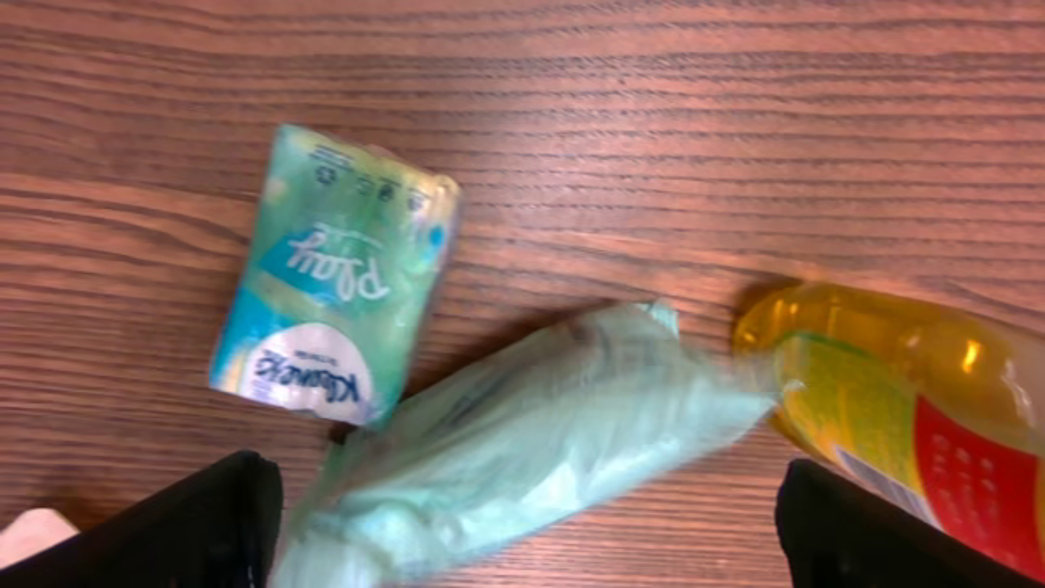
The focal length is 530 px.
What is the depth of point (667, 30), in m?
0.169
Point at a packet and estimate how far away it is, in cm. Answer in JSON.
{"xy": [356, 213], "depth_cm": 14.1}
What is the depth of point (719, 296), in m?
0.186
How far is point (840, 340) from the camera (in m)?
0.149
